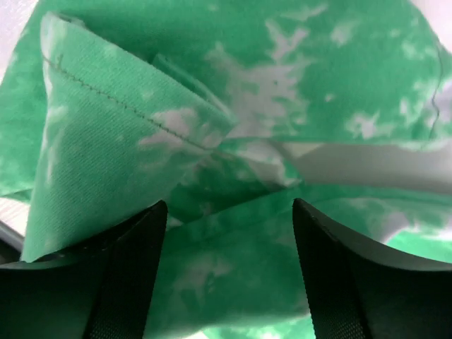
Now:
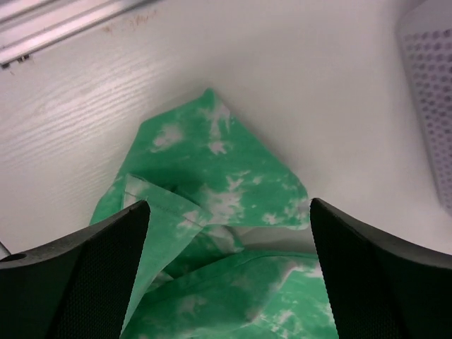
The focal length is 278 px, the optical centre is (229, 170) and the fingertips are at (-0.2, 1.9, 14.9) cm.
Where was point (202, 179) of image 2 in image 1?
[210, 33]
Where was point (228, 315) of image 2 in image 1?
[266, 296]
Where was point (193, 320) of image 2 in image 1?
[197, 309]
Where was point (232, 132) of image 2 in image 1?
out of view
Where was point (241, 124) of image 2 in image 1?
out of view
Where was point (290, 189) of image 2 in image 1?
[420, 57]
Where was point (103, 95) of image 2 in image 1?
out of view
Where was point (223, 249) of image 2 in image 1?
[266, 181]
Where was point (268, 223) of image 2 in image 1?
[359, 136]
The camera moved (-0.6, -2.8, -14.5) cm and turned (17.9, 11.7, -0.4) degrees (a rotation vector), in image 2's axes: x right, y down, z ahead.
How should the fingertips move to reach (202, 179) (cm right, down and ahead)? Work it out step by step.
Same point in image 1: (210, 33)
Lens distortion: small
Without the rotation = (210, 33) rotated by (-17.9, -11.7, 0.4) degrees = (156, 127)
Shift in y = 127 - 179 = -52 px
Pixels from centre = 127 - 170 = -43 px
Depth = (focal length × move down - pixels from centre × move ahead) / shift = (278 × (-2.8) - (-43) × (-14.5)) / (-52) = (-778.4 - 623.5) / (-52) = -1401.9 / (-52) = 27.0 cm
Right of the camera = (x - centre x) × depth / focal length = (202 - 229) × 27.0 / 278 = -2.6 cm
Down from the camera = (y - centre y) × depth / focal length = (179 - 170) × 27.0 / 278 = 0.9 cm
Offset = (right, down, depth) - fingertips = (-2.6, 0.9, 27.0) - (-0.2, 1.9, 14.9) = (-2.4, -1.0, 12.1) cm
Between the fingers? no
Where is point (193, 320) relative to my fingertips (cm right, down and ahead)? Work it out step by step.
Same point in image 1: (197, 309)
Lens distortion: small
Without the rotation = (197, 309) rotated by (-17.9, -11.7, 0.4) degrees = (118, 456)
Shift in y = 456 - 320 = 136 px
Pixels from centre = 456 - 170 = 286 px
Depth = (focal length × move down - pixels from centre × move ahead) / shift = (278 × (-2.8) - 286 × (-14.5)) / 136 = (-778.4 - (-4147)) / 136 = 3368.6 / 136 = 24.8 cm
Right of the camera = (x - centre x) × depth / focal length = (193 - 229) × 24.8 / 278 = -3.2 cm
Down from the camera = (y - centre y) × depth / focal length = (320 - 170) × 24.8 / 278 = 13.4 cm
Offset = (right, down, depth) - fingertips = (-3.2, 13.4, 24.8) - (-0.2, 1.9, 14.9) = (-3.0, 11.5, 9.9) cm
Between the fingers? no
